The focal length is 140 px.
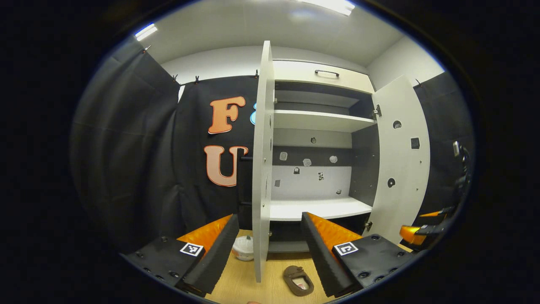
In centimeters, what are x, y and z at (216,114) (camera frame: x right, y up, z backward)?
(-39.9, 33.9, -92.1)

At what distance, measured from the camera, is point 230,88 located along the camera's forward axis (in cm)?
94.6

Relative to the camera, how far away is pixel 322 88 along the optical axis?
1.710ft

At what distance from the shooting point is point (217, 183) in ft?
2.962

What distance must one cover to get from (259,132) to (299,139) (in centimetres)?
54.2

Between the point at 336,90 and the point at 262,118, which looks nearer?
the point at 262,118

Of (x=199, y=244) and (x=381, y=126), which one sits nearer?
(x=199, y=244)

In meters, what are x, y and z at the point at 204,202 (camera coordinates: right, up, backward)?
(-0.492, -0.414, -0.881)

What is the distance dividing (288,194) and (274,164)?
0.210 m

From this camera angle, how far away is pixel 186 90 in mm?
903

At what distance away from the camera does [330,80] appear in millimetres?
477

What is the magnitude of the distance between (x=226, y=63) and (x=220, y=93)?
46.0cm

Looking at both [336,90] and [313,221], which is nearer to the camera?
[313,221]

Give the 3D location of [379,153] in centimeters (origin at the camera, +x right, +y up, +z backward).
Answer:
(49.0, 0.2, -45.1)

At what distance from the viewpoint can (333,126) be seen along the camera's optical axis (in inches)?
24.79

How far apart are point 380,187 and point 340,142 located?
38.9 cm

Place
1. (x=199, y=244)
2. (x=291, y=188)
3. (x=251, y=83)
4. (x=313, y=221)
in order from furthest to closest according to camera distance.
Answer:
(x=251, y=83) → (x=291, y=188) → (x=313, y=221) → (x=199, y=244)

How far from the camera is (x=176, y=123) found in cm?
83.3

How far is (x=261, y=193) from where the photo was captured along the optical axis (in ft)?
0.677

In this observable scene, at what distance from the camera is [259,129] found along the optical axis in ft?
0.697

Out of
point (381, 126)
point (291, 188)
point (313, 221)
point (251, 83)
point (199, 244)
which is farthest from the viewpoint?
point (251, 83)

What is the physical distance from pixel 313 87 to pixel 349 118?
0.741ft

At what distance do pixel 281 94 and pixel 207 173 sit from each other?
774 mm
